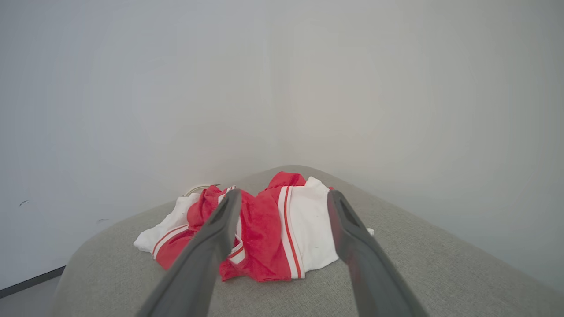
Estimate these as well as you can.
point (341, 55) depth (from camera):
514 mm
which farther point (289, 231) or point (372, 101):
point (372, 101)
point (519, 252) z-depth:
316 mm
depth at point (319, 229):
291 mm
